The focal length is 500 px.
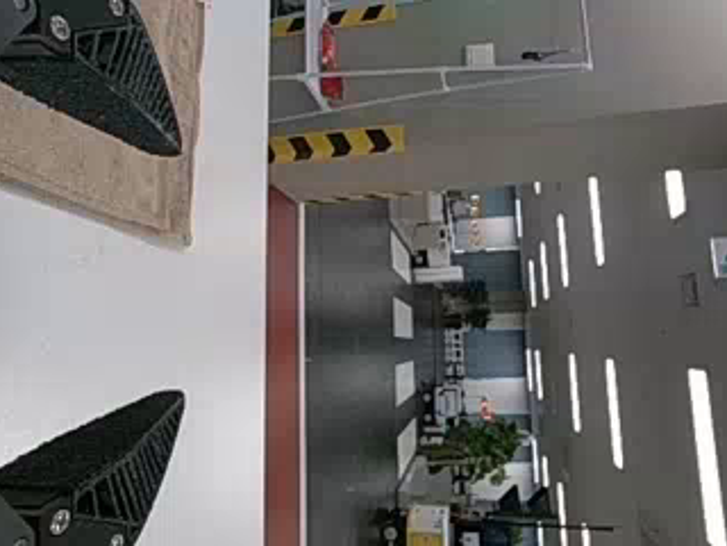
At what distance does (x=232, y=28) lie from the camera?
0.609 metres

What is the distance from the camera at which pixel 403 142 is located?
7.390ft

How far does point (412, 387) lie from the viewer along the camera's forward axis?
8.170 m

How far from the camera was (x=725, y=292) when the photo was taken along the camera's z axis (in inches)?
123.63

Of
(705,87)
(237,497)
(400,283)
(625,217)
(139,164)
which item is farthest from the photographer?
(400,283)

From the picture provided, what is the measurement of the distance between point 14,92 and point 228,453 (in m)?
0.395

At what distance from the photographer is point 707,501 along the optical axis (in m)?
3.456

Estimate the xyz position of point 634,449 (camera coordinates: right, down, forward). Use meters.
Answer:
(2.909, 1.887, 5.181)

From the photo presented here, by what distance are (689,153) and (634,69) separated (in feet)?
2.231

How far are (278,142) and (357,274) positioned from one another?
2662 mm

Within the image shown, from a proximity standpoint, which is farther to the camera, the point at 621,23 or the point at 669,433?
the point at 669,433

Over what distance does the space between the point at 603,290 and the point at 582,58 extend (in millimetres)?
4734

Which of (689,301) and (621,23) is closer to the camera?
(621,23)

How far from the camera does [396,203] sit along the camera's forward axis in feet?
23.351

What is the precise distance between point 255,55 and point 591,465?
8.101m

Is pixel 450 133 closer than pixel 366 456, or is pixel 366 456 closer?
pixel 450 133

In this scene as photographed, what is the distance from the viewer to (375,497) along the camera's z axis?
512.9 cm

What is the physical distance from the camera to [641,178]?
15.062 feet

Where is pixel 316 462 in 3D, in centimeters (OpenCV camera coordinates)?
(-31.8, 130.7, 340.5)

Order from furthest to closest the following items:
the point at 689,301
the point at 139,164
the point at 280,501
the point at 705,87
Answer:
the point at 689,301 > the point at 280,501 > the point at 705,87 > the point at 139,164

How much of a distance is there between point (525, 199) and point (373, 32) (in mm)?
8728

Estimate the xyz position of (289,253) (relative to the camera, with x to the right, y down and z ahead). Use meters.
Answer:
(-0.457, -0.121, 3.092)

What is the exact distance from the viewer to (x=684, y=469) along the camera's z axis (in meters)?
3.927
